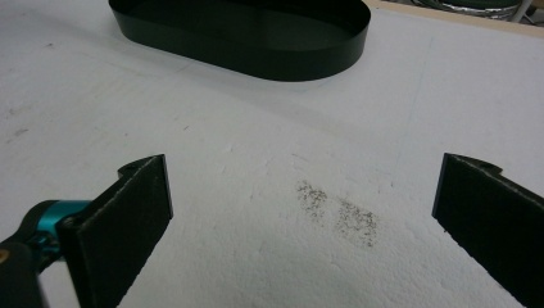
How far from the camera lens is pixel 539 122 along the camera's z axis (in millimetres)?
204

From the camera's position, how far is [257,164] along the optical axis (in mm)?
184

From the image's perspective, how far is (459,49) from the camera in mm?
275

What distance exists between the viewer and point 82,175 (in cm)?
18.2

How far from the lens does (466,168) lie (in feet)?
0.261

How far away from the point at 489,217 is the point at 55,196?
21.5 centimetres

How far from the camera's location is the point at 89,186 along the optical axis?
175mm

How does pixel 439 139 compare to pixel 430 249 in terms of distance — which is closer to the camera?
pixel 430 249

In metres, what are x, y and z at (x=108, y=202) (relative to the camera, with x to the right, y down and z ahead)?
(-0.037, 0.011, 0.062)

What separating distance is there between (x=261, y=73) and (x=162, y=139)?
4.01 inches

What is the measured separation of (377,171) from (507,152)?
9.2 cm

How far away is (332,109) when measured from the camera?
219mm

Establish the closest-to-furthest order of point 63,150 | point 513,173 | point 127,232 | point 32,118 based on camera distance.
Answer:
point 127,232, point 513,173, point 63,150, point 32,118

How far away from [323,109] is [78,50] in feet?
0.871

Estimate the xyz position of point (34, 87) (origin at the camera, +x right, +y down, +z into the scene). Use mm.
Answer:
(-213, -59, 248)

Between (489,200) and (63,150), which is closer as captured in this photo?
(489,200)

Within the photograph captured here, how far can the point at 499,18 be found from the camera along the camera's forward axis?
810mm
